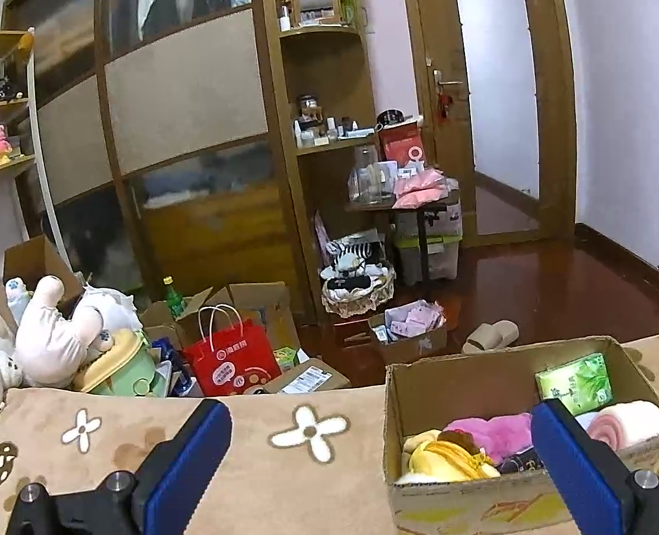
(1) Is the green tissue pack seen at column 577, row 383 or the basket seen at column 357, row 291 the nearer one?
Solution: green tissue pack
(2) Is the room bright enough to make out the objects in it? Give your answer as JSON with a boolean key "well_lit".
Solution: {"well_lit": true}
(3) Estimate the distance between the camera and the cardboard box seen at column 449, row 519. (Unit: mm) Digits only.
Solution: 226
(4) What distance is there between the beige flowered blanket seen at column 292, row 504 and the green tissue pack seen at column 577, row 383 (mm)? Digits only.
Solution: 314
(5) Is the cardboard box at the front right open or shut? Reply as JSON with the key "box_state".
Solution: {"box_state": "open"}
(6) Work out how far the rolled pink-white towel seen at column 627, row 424 is from the camera's viewpoint. (Unit: mm) Digits only.
Solution: 189
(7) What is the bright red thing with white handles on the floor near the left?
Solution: A shopping bag
